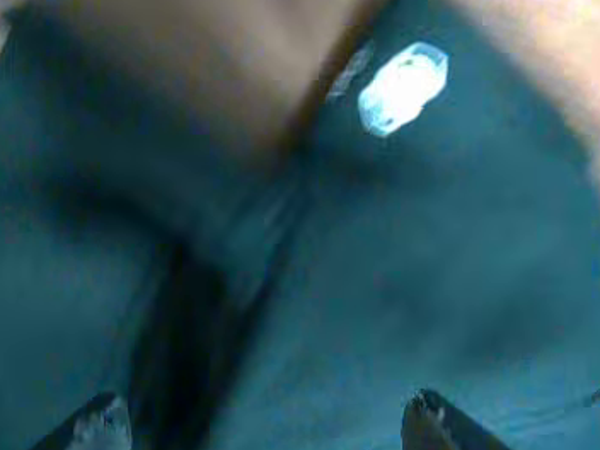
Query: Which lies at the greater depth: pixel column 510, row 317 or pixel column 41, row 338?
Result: pixel column 510, row 317
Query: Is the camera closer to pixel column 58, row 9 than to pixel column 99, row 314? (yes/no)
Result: yes
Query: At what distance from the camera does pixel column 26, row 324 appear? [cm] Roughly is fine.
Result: 16 centimetres
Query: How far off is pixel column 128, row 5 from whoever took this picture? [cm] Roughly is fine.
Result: 15 centimetres
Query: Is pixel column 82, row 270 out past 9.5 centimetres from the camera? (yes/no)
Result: yes
